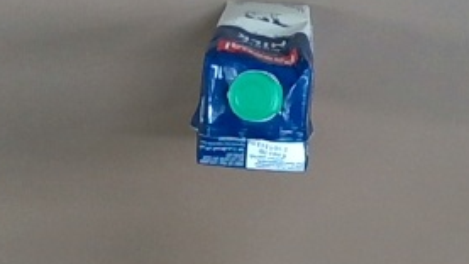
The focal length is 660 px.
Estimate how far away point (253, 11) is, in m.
0.543
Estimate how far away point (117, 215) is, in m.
0.652
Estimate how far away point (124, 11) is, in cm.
60.7
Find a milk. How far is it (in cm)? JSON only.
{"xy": [256, 95], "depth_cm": 40.5}
